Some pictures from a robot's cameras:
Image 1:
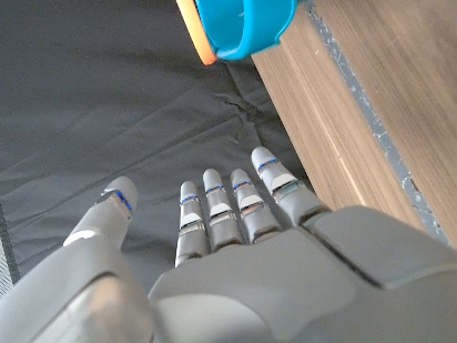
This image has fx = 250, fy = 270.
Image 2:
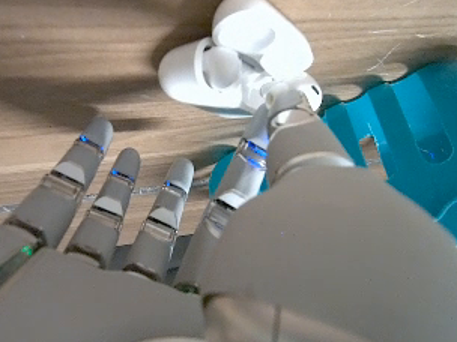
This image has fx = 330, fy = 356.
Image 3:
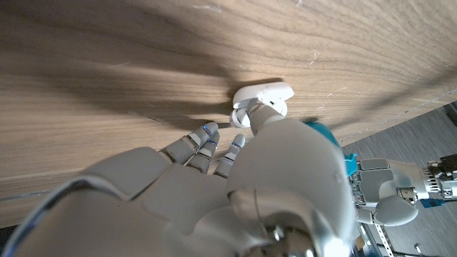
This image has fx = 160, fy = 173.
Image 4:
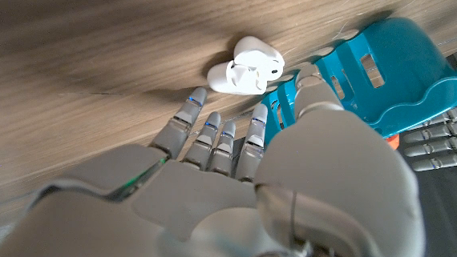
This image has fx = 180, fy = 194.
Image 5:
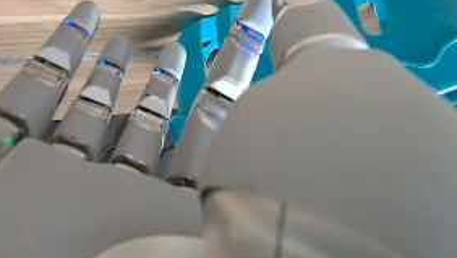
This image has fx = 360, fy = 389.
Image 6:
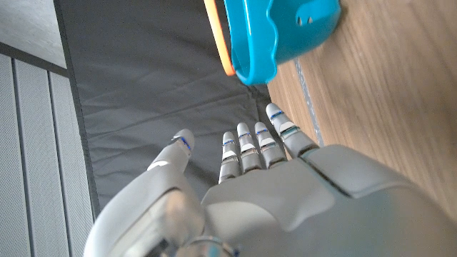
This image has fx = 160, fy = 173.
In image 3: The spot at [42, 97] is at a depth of 8 centimetres.
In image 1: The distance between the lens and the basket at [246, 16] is 13 centimetres.
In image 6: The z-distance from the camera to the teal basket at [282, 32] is 13 centimetres.
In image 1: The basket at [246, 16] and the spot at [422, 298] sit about 13 centimetres from each other.
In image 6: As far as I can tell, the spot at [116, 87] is 66 centimetres from the camera.
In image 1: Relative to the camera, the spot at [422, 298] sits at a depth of 5 centimetres.
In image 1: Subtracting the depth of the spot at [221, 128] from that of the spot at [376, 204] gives -26 centimetres.
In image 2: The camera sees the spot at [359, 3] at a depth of 17 centimetres.
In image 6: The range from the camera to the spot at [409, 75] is 10 centimetres.
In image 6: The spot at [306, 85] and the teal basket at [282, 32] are 14 centimetres apart.
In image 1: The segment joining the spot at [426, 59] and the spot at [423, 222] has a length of 12 centimetres.
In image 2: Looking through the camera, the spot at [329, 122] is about 25 centimetres away.
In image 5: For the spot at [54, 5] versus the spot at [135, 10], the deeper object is the spot at [135, 10].
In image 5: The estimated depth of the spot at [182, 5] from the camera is 27 centimetres.
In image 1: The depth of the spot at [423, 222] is 23 centimetres.
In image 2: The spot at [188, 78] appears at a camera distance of 14 centimetres.
